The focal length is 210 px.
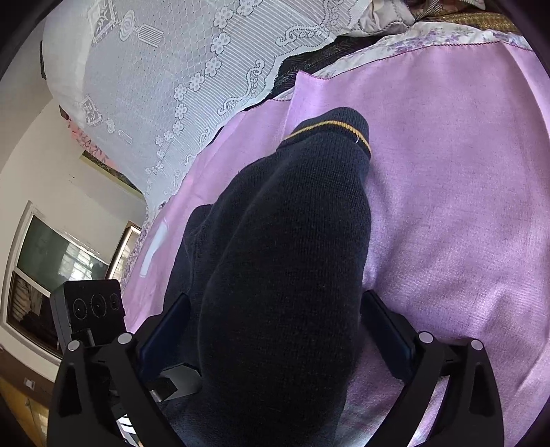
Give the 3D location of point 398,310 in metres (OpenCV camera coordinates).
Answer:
(0.057, 0.036, 0.082)

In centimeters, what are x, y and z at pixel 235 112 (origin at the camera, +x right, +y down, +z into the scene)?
(-9.0, -26.8, 40.8)

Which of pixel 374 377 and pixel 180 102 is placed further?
pixel 180 102

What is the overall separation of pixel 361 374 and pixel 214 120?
21.46 inches

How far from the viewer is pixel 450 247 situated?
7.4cm

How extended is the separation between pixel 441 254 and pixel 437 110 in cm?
9.8

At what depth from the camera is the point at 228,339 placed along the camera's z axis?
0.235 ft

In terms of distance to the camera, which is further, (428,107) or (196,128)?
(196,128)

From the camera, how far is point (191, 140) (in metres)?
0.523

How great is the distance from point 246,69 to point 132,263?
0.901 meters

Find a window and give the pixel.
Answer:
(52, 261)

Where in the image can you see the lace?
(193, 69)

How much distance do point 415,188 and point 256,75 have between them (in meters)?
0.396

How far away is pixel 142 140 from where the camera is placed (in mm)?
576

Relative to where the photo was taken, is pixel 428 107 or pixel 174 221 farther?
pixel 174 221

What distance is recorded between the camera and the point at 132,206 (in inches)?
54.37

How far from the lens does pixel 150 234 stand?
653mm

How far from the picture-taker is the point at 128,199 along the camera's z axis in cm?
135.8

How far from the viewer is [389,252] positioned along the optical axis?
0.098m

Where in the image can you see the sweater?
[285, 275]
